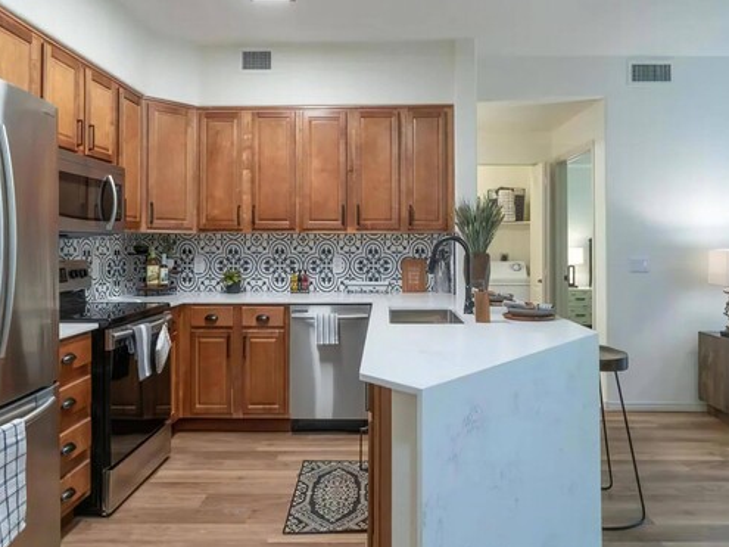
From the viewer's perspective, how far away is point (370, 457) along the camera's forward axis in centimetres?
174

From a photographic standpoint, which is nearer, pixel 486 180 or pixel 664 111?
pixel 664 111

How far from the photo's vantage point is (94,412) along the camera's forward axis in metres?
2.51

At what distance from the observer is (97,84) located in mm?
3144

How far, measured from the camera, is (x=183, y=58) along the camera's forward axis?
3939 millimetres

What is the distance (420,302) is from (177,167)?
2.03m

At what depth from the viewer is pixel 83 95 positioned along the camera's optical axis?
9.79 ft

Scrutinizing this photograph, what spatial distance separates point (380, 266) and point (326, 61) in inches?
64.0

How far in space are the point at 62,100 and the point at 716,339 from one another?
4.60m

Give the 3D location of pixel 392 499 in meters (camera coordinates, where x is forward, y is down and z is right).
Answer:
(1.40, 0.58, 0.07)

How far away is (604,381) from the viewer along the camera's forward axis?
14.7 ft

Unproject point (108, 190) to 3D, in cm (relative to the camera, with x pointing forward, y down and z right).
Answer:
(295, -46, -143)

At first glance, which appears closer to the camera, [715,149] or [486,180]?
[715,149]

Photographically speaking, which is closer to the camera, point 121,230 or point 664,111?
point 121,230

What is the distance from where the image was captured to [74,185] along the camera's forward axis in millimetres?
2671

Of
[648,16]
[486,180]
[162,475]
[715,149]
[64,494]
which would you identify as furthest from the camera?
[486,180]

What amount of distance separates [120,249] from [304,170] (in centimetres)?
147

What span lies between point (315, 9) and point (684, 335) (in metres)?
3.70

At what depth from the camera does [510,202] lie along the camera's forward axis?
6.83 m

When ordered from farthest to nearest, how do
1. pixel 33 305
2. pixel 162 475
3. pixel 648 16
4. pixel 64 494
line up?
1. pixel 648 16
2. pixel 162 475
3. pixel 64 494
4. pixel 33 305

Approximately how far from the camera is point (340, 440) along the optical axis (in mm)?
3618

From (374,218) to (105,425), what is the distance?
2.28m

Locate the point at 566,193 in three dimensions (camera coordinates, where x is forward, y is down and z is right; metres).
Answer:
(5.73, -0.85, 2.14)
